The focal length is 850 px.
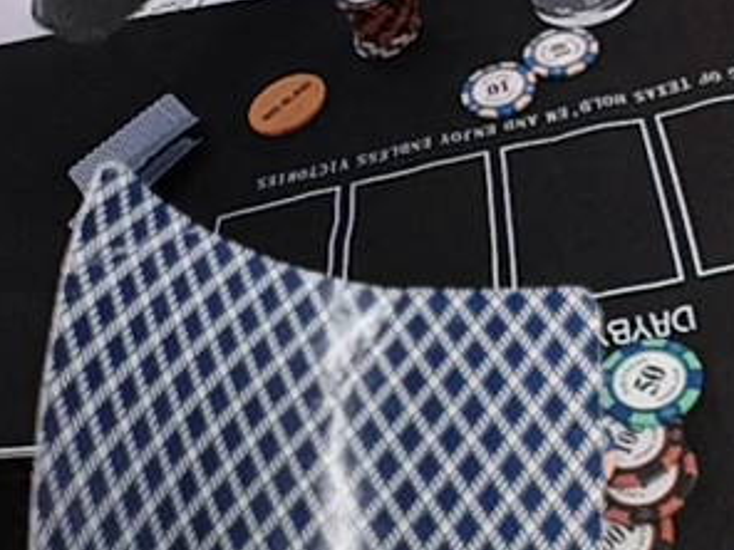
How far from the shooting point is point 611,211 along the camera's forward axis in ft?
1.168

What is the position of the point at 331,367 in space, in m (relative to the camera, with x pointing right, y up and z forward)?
(-0.004, -0.009, 0.085)

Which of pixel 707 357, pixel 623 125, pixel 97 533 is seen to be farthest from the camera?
pixel 623 125

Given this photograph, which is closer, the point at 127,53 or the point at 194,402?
the point at 194,402

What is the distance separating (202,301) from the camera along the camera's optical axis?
0.084 metres

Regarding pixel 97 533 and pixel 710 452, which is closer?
pixel 97 533

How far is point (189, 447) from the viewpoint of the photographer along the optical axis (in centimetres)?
7.7

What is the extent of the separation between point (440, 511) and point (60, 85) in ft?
1.751

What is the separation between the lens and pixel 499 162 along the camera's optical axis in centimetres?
39.6

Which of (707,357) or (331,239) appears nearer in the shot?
(707,357)

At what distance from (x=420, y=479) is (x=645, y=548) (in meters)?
0.217

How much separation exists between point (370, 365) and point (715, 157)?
0.311 m

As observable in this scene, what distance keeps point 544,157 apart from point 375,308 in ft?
1.031

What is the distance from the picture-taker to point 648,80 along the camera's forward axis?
392 millimetres

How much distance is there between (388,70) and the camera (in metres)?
0.468

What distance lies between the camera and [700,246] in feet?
1.077

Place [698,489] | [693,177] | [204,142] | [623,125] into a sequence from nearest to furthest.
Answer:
1. [698,489]
2. [693,177]
3. [623,125]
4. [204,142]

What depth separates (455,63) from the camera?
1.481ft

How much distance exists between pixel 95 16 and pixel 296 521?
0.379ft

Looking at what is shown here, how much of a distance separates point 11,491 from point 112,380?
32.7 cm

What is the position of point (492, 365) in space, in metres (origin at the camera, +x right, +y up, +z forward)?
(0.013, -0.009, 0.086)

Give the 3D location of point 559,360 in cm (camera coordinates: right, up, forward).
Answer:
(2.0, -0.9, 8.6)

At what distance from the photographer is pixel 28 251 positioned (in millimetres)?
491
